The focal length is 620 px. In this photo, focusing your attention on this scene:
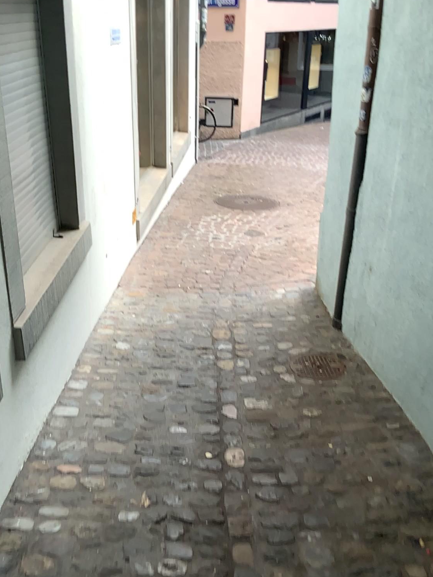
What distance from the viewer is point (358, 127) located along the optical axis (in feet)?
10.8

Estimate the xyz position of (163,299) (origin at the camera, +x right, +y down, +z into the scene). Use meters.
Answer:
(-0.35, 0.07, 4.08)

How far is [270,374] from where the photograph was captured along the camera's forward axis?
315 cm

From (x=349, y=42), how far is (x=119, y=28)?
120 centimetres

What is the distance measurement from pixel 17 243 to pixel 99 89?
1.24 meters

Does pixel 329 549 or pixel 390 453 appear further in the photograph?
pixel 390 453

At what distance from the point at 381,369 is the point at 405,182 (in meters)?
0.89

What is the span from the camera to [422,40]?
244 cm

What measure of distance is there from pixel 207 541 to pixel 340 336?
69.4 inches

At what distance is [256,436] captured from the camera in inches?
103

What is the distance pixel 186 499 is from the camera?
2221 millimetres

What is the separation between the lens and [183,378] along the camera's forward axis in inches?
122

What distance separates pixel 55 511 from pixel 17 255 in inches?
35.8

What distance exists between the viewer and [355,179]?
3375 millimetres

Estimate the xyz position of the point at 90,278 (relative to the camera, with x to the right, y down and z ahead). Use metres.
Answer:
(-0.68, -0.05, 3.32)

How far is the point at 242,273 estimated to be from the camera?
4575mm

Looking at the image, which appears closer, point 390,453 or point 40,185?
point 390,453

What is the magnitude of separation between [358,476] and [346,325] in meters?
1.30

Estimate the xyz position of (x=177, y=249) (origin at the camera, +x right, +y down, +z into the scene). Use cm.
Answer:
(-31, -31, 498)

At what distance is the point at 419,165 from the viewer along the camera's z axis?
2524 millimetres

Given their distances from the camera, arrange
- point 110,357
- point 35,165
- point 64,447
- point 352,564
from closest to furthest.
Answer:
point 352,564, point 64,447, point 35,165, point 110,357

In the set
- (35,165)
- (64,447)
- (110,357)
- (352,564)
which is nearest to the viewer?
(352,564)

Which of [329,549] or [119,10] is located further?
[119,10]
